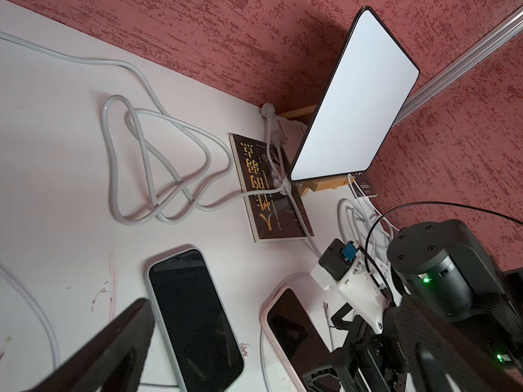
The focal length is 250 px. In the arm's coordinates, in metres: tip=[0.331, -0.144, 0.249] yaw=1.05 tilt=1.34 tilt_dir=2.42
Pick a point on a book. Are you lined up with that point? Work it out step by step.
Book: pixel (265, 221)
Where the gripper would land, going straight down: (105, 386)
Gap right in the image ≈ 0.156 m
Gap up in the image ≈ 0.218 m
Image right, in the arm's axes = (cos(yaw), sin(yaw)) = (cos(1.05), sin(1.05)) = (0.498, 0.867)
Image up, in the arm's axes = (-sin(yaw), cos(yaw)) = (-0.867, 0.498)
Move = gap right × image right + gap up × image up = 0.156 × (0.498, 0.867) + 0.218 × (-0.867, 0.498) = (-0.111, 0.244) m
Target = tip + move = (0.331, -0.144) + (-0.111, 0.244) = (0.220, 0.100) m
Distance to move = √((-0.111)² + 0.244²) = 0.268 m
Lined up (within 0.02 m)? 0.268 ≥ 0.02, so no
